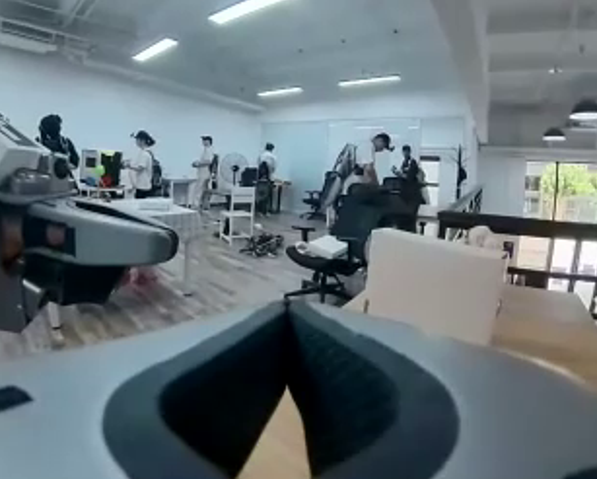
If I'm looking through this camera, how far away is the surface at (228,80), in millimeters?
5754 millimeters
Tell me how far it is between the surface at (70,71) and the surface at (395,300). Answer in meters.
6.060 meters
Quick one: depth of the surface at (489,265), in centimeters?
41.1 centimeters
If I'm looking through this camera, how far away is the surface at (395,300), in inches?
21.9 inches
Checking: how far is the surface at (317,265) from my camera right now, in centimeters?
233.7 centimeters
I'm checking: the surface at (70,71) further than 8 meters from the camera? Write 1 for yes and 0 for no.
0
